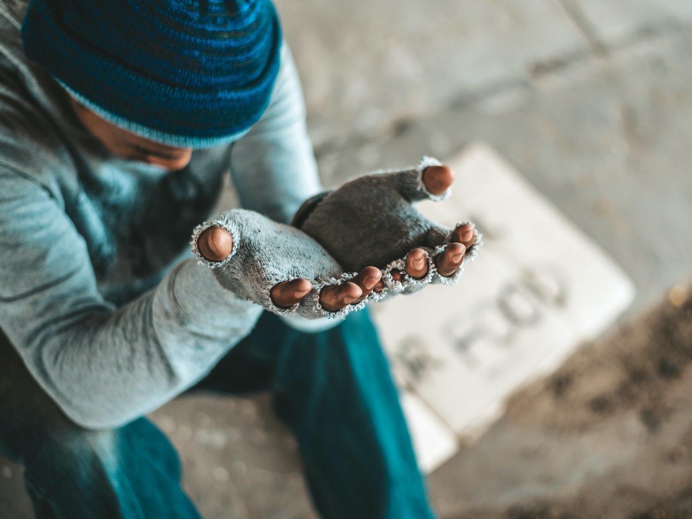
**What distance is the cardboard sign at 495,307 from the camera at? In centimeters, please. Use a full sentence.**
The camera is separated from the cardboard sign at 495,307 by 118.5 centimeters.

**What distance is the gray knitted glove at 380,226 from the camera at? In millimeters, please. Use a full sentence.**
The gray knitted glove at 380,226 sits 609 millimeters from the camera.

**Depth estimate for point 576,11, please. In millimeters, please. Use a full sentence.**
Relative to the camera, point 576,11 sits at a depth of 1554 millimeters.

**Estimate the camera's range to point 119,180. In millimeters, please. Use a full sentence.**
Looking through the camera, point 119,180 is about 710 millimeters away.

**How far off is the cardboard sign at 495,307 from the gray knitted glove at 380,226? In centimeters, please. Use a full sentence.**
The straight-line distance between the gray knitted glove at 380,226 and the cardboard sign at 495,307 is 60.8 centimeters.

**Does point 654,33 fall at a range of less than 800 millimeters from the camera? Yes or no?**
no

